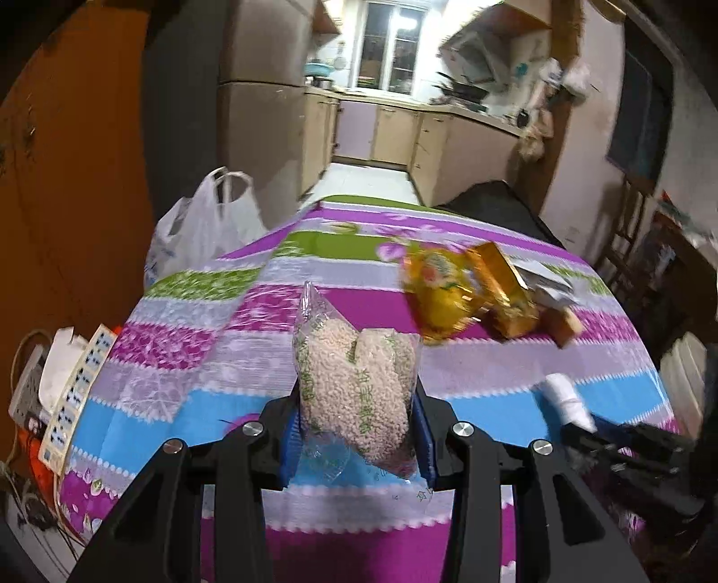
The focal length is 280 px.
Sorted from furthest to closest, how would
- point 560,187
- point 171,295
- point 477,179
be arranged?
point 477,179 > point 560,187 > point 171,295

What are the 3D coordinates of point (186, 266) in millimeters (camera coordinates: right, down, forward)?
(-361, -81, 496)

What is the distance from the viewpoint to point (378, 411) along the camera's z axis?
8.7cm

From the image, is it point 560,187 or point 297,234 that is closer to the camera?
point 297,234

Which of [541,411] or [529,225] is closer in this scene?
[541,411]

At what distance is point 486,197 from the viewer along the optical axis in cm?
125.4

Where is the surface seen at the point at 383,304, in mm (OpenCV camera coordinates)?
(27, 0, 287)

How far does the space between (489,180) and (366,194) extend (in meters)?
0.993

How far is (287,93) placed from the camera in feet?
2.556

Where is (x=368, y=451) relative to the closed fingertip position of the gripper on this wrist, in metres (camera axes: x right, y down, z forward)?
(0.004, 0.016, -0.045)

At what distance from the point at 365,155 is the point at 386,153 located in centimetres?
23.3

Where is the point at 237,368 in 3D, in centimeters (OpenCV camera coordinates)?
(-9.9, 5.3, 20.8)

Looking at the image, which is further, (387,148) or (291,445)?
(387,148)

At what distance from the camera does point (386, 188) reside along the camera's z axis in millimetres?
2250

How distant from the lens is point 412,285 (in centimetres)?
29.0

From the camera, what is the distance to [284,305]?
0.269 m

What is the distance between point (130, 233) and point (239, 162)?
0.377 meters

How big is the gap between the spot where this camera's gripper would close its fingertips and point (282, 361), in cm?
11.0

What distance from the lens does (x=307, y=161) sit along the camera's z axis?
159.8 cm

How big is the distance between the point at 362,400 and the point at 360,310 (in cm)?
19.0

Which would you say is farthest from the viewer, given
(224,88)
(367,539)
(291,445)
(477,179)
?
(477,179)

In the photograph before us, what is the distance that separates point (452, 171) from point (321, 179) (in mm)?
1253

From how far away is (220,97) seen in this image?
48.6 cm

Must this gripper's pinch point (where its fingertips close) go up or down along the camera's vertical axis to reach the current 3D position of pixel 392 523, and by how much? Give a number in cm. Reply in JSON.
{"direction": "down", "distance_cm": 10.5}

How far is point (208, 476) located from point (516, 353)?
0.934 ft

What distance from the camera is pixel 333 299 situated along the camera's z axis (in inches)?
11.15

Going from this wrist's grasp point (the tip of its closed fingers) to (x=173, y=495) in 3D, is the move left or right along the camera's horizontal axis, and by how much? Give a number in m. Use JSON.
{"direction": "left", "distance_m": 0.045}
